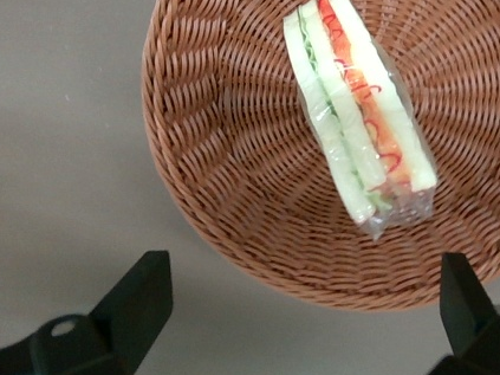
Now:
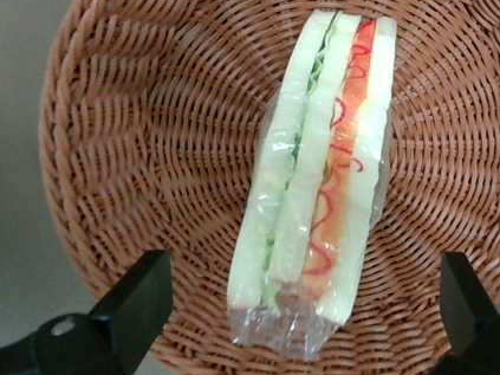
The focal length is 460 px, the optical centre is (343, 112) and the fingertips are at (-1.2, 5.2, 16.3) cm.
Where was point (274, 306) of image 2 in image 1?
[384, 204]
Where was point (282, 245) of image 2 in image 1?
[362, 168]
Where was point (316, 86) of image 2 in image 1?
[317, 63]
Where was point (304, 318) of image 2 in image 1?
[406, 199]
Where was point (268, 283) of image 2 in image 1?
[370, 194]
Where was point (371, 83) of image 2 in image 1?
[348, 33]
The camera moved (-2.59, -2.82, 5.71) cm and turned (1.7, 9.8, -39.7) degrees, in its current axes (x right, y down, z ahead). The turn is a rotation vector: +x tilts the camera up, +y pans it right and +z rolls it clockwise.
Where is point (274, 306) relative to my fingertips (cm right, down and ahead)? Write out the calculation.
Match in image 1: (384, 204)
Lens distortion: small
Corrected for the turn = (384, 204) rotated by (-1.7, -9.8, 39.7) degrees = (237, 197)
Parallax in y = 197 − 306 = -109 px
Pixels from centre = 197 − 112 = 85 px
Depth = (focal length × move down − pixels from centre × move ahead) ÷ parallax = (460 × (-2.82) − 85 × 5.71) ÷ (-109) = (-1297.2 − 485.35) ÷ (-109) = -1782.55 ÷ (-109) = 16.4 cm
Right of the camera = (x − centre x) × depth ÷ focal length = (274 − 343) × 16.4 ÷ 460 = -2.5 cm
Down from the camera = (y − centre y) × depth ÷ focal length = (306 − 112) × 16.4 ÷ 460 = 6.9 cm
From the fingertips = (right, down, depth) − fingertips = (-2.5, 6.9, 16.4) − (-1.2, 5.2, 16.3) = (-1.3, 1.7, 0.1) cm
Is that point where the fingertips would close? maybe
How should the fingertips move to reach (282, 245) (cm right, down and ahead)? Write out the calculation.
Match in image 1: (362, 168)
Lens distortion: small
Corrected for the turn = (362, 168) rotated by (-1.7, -9.8, 39.7) degrees = (243, 154)
Parallax in y = 154 − 245 = -91 px
Pixels from centre = 154 − 112 = 42 px
Depth = (focal length × move down − pixels from centre × move ahead) ÷ parallax = (460 × (-2.82) − 42 × 5.71) ÷ (-91) = (-1297.2 − 239.82) ÷ (-91) = -1537.02 ÷ (-91) = 16.9 cm
Right of the camera = (x − centre x) × depth ÷ focal length = (282 − 343) × 16.9 ÷ 460 = -2.2 cm
Down from the camera = (y − centre y) × depth ÷ focal length = (245 − 112) × 16.9 ÷ 460 = 4.9 cm
From the fingertips = (right, down, depth) − fingertips = (-2.2, 4.9, 16.9) − (-1.2, 5.2, 16.3) = (-1.0, -0.3, 0.6) cm
Is that point where the fingertips would close? maybe
